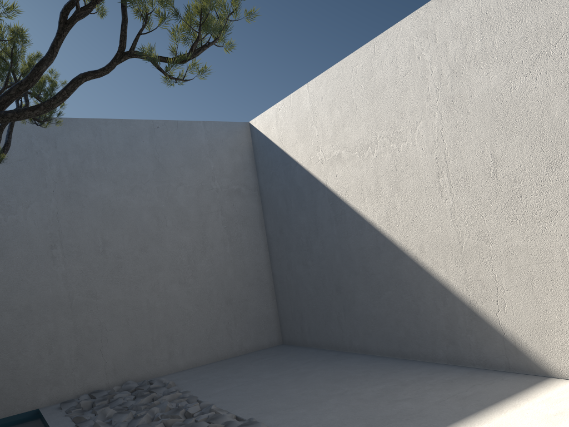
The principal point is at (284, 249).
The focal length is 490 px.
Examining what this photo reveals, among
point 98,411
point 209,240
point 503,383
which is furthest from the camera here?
point 209,240

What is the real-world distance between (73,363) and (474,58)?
4346 millimetres

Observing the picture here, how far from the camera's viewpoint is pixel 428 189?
152 inches

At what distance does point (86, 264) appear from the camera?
4.89 m

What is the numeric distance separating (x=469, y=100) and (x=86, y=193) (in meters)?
3.65

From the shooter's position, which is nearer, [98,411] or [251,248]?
[98,411]

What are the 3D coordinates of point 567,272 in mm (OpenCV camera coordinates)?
(1753, 142, 3042)

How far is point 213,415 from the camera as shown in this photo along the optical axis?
3.38 m

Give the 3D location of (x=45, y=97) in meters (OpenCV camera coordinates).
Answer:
(-1.29, -0.82, 2.65)

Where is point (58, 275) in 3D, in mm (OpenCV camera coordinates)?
(-2186, 254, 4745)

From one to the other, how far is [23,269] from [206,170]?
85.8 inches

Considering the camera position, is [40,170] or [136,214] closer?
[40,170]

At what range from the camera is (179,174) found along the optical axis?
5.51 metres

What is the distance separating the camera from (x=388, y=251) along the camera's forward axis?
4310 mm

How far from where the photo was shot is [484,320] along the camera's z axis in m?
3.58

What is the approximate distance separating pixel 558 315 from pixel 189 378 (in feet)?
10.8

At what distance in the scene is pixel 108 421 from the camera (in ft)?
12.3

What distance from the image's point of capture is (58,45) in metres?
1.49

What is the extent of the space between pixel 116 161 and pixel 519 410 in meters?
4.30

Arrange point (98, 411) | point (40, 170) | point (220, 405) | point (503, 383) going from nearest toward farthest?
point (503, 383)
point (220, 405)
point (98, 411)
point (40, 170)

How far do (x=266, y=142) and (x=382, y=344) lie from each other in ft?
8.85

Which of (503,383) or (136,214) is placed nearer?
(503,383)

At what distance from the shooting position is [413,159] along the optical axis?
3955mm
